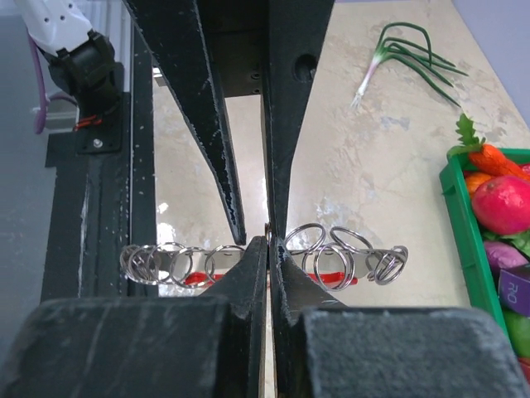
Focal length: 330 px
Operator: If the hand keeps moving straight where it points, how far until the fingertips are level with the green basket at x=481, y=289 in m? Round it. Just the number.
Robot: 0.11
Operator: Horizontal alignment with the green basket requires moving which way, left or right?
Robot: right
